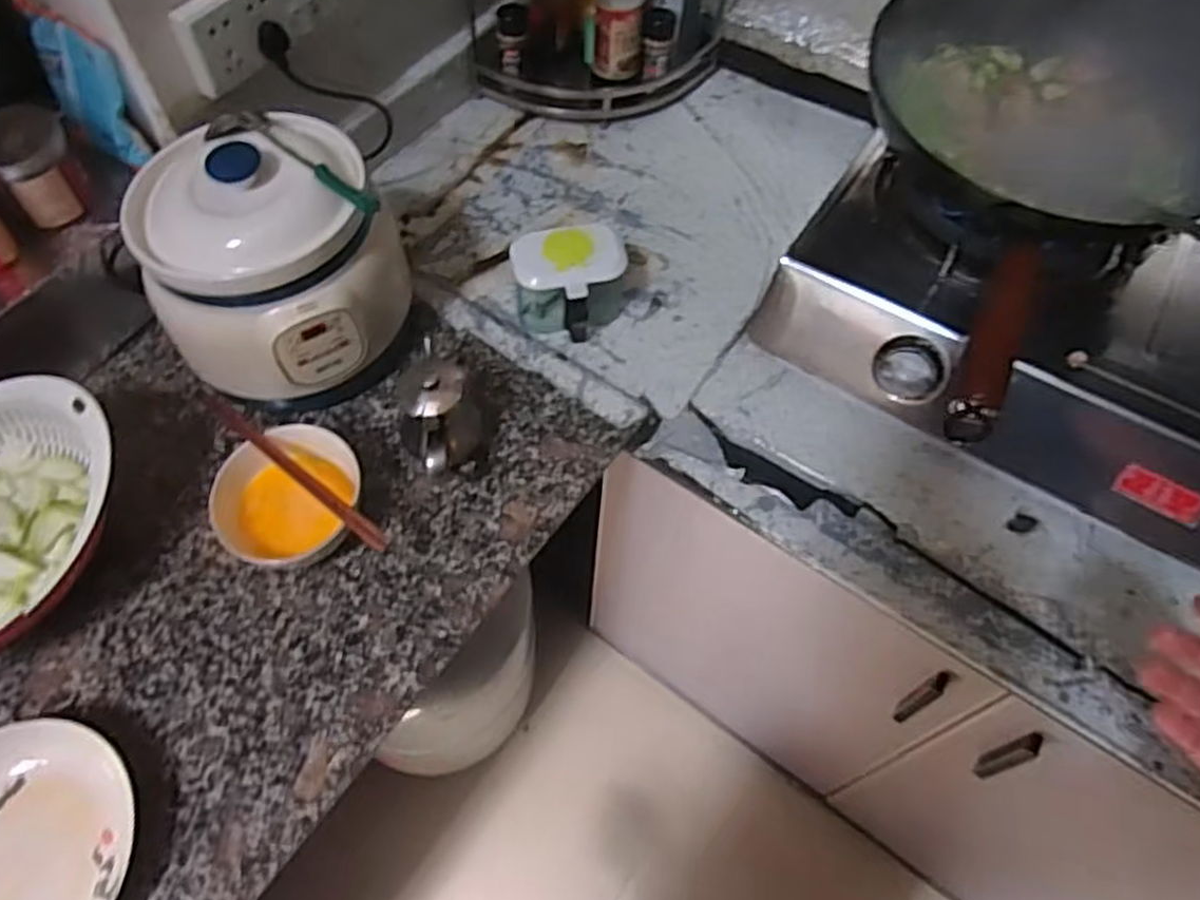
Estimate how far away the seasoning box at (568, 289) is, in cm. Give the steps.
Endpoints: (509, 267), (628, 267)
Physical size ≈ 12.5 cm
Size in the image = 628 − 509 = 119 px
Focal length ≈ 820 px
Distance from the camera = focal length × physical size / size in the image = 820 × 12.5 / 119 = 86.1 cm
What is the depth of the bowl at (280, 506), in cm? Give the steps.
Endpoints: (208, 496), (360, 496)
Physical size ≈ 13.7 cm
Size in the image = 360 − 208 = 152 px
Distance from the camera = focal length × physical size / size in the image = 820 × 13.7 / 152 = 73.9 cm
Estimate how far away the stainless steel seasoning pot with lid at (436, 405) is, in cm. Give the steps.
Endpoints: (426, 335), (465, 466)
Physical size ≈ 12.5 cm
Size in the image = √((465 − 426)² + (466 − 335)²) = 137 px
Distance from the camera = focal length × physical size / size in the image = 820 × 12.5 / 137 = 74.8 cm
